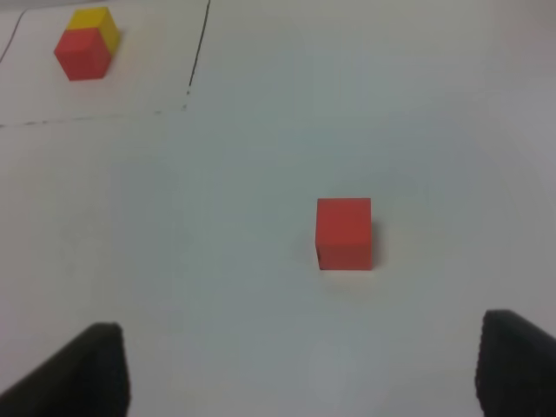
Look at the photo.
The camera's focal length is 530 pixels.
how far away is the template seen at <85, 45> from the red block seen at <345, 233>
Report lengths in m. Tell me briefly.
From the red block seen at <345, 233> to the template seen at <85, 45> it is 0.369 metres.
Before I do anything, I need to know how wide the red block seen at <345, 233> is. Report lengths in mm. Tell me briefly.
Side to side, the width of the red block seen at <345, 233> is about 39 millimetres.
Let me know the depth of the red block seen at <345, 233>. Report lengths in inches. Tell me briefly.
The red block seen at <345, 233> lies at roughly 14.8 inches from the camera.
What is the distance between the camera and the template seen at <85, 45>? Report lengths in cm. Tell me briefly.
The distance between the lens and the template seen at <85, 45> is 56.7 centimetres.
